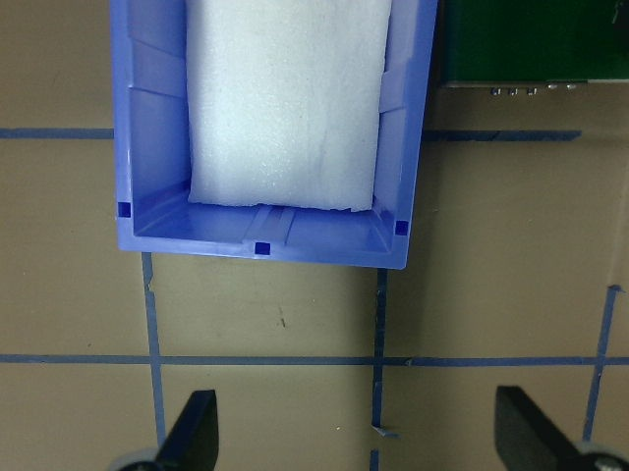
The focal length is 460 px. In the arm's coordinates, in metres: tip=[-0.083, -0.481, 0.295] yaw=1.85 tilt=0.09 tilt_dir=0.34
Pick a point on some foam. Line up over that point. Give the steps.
Foam: pixel (285, 73)
Where the gripper would land: (329, 235)
Error right in the image ≈ -0.035 m
Error up in the image ≈ 0.149 m
Image right, in the arm's axes = (cos(yaw), sin(yaw)) = (cos(1.85), sin(1.85)) = (-0.276, 0.961)
Image up, in the arm's axes = (-sin(yaw), cos(yaw)) = (-0.961, -0.276)
Move = error right · image right + error up · image up = -0.035 · (-0.276, 0.961) + 0.149 · (-0.961, -0.276) = (-0.134, -0.075) m
New position = tip + move = (-0.083, -0.481) + (-0.134, -0.075) = (-0.217, -0.556) m
Distance to move = √((-0.134)² + (-0.075)²) = 0.154 m
Lined up before moving (within 0.02 m)? 0.154 ≥ 0.02, so no
